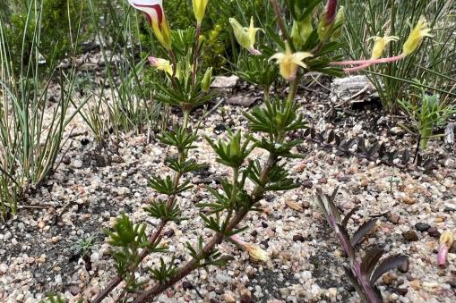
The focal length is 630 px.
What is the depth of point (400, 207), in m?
0.359
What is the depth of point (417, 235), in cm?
33.8
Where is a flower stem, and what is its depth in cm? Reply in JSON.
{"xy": [369, 61], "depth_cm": 24.8}
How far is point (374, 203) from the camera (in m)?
0.363
